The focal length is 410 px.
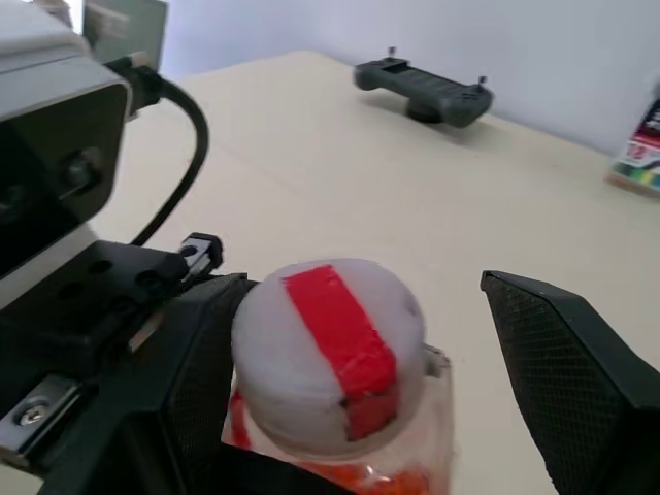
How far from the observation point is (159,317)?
0.114 meters

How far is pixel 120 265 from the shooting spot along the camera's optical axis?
0.387 ft

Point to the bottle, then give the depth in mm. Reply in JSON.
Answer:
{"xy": [340, 382], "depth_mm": 73}

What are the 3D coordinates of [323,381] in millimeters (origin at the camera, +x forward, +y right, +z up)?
(74, -1, -24)

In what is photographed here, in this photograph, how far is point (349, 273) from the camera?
9.3cm

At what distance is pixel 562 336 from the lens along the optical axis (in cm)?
7.0

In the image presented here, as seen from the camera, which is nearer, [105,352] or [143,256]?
[105,352]

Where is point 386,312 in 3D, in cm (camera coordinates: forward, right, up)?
(8.4, 1.2, -1.4)

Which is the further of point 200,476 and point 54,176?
point 54,176

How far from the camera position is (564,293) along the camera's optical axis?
7.8cm

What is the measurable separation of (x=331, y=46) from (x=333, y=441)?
0.854 metres

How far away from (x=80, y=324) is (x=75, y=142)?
4.4cm

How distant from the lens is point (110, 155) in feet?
0.349

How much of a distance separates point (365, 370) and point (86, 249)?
0.311 ft

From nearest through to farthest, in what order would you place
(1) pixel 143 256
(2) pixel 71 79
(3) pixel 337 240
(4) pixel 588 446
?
(4) pixel 588 446 < (2) pixel 71 79 < (1) pixel 143 256 < (3) pixel 337 240

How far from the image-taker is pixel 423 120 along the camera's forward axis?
59.8cm

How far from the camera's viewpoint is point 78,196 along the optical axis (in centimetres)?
10.3

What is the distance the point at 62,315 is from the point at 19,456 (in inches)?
1.26
